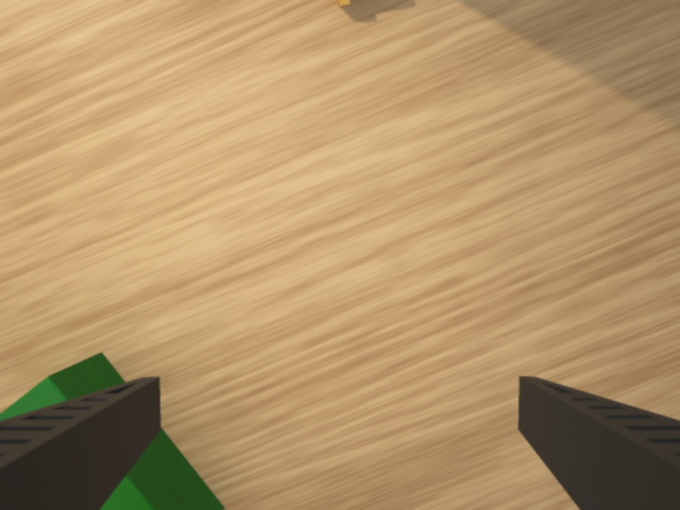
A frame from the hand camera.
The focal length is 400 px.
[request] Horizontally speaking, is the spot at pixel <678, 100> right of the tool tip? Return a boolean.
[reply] true
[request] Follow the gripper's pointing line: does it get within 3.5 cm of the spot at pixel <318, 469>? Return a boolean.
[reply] false
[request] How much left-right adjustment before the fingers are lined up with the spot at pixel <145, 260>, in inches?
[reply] left by 4.1 in
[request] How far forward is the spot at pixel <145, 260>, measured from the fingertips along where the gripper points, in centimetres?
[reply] 9.4 cm
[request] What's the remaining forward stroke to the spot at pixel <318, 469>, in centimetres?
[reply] 9.1 cm
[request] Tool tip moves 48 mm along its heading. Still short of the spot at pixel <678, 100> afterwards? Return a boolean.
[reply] true
